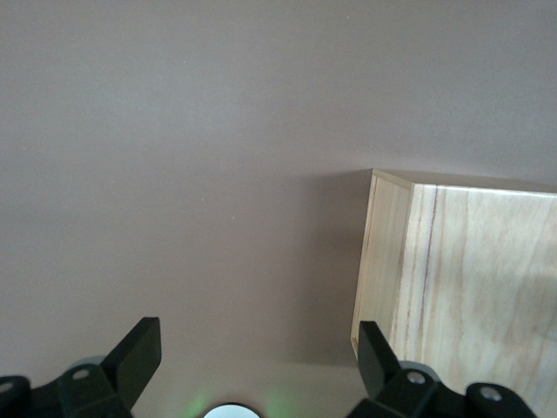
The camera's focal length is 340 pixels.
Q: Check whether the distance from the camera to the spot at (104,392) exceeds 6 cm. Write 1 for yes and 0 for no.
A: 1
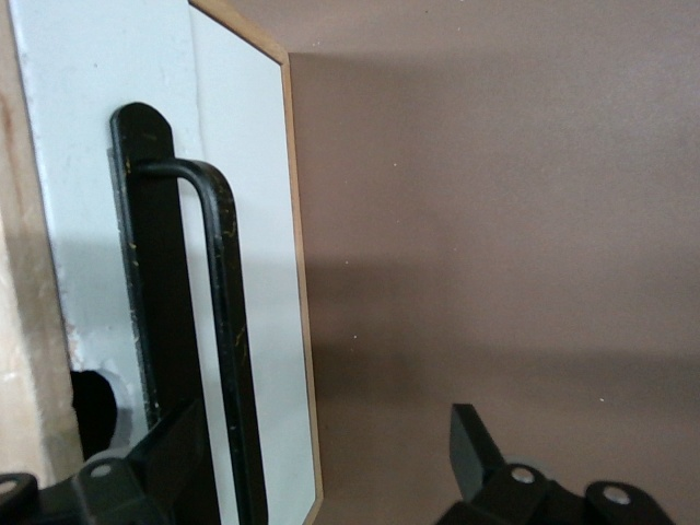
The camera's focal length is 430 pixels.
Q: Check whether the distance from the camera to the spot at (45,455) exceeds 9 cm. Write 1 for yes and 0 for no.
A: 1
